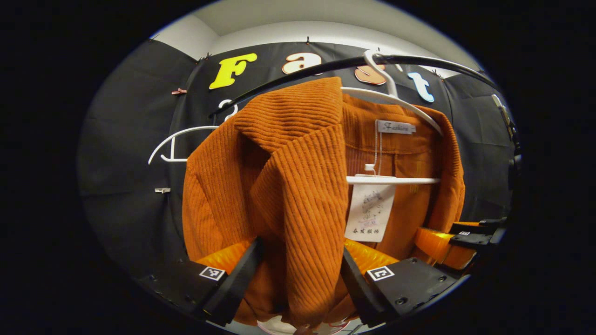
Which has more distance from the camera: the point at (314, 156) or the black rail seen at (303, 73)?

black rail seen at (303, 73)

Tell me how far it is between the point at (313, 122) and the black rail seen at (303, 73). Use mm.

178

Which of these two is further from the camera: the point at (313, 122), the point at (210, 154)?

point at (210, 154)

What's the depth of the point at (396, 77) in this frame? Use mm.

548

How far is the point at (322, 278) from me, looking through this camera? Use mm.

66

The point at (210, 154) is how far from the point at (322, 278)? Use mm.

131

Measure the straight-line distance from the point at (396, 77) to the point at (315, 226). Use mm.

980

